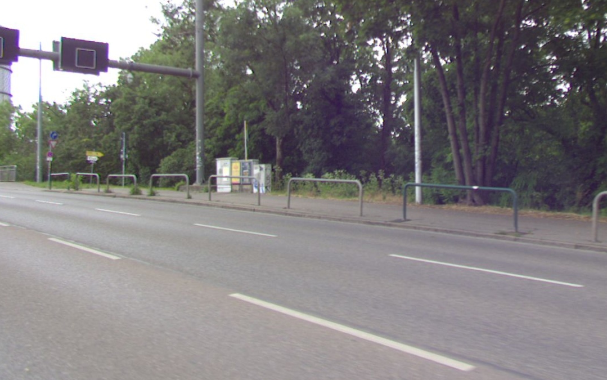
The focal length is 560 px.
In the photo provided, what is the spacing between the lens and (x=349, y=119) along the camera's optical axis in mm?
35351

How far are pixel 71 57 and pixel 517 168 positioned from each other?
22.1 m

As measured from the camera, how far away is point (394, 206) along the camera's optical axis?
17035 millimetres

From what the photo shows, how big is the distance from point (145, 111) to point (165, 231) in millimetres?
32611

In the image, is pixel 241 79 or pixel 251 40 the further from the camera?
pixel 241 79

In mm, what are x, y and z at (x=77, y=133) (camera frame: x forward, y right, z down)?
(49334, -18699, -4733)

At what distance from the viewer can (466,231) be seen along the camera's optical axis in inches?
449

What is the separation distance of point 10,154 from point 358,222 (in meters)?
59.0

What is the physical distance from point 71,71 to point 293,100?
14.8 m

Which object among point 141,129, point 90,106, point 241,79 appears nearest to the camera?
point 241,79

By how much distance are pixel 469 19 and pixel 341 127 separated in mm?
19154

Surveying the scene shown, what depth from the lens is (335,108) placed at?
3646 cm

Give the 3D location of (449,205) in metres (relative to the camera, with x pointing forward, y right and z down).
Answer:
(17.14, 4.56, 0.49)

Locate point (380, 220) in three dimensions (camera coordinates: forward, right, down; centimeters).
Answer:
(1357, 187, 72)

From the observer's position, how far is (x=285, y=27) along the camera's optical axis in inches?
924

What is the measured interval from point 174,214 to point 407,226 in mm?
7600

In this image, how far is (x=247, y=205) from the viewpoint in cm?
1904

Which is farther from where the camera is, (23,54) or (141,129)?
(141,129)

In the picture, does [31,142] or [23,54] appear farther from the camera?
[31,142]

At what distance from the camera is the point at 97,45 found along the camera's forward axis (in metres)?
23.4

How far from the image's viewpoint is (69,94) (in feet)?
169

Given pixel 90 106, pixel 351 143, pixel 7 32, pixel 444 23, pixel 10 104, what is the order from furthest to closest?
pixel 10 104, pixel 90 106, pixel 351 143, pixel 7 32, pixel 444 23

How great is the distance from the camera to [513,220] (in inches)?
508
